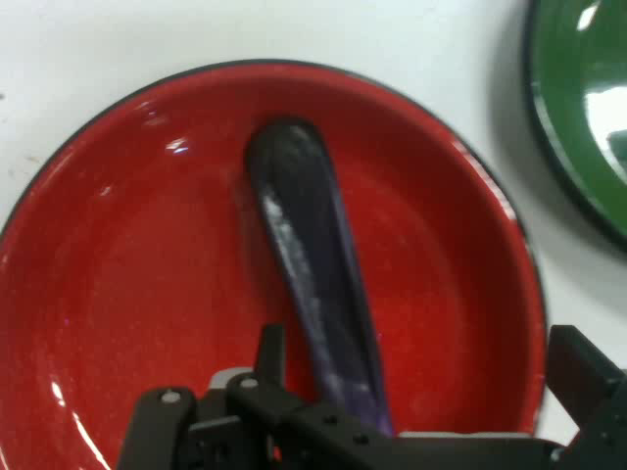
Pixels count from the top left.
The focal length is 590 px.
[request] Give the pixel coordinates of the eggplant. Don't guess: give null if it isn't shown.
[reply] x=313, y=265
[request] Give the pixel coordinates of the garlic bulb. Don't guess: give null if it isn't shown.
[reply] null
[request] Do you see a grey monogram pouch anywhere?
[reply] no
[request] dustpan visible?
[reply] no
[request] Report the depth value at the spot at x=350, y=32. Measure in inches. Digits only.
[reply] 12.0
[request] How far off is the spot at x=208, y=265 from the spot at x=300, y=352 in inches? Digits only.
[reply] 2.4
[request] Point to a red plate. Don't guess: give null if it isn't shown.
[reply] x=118, y=275
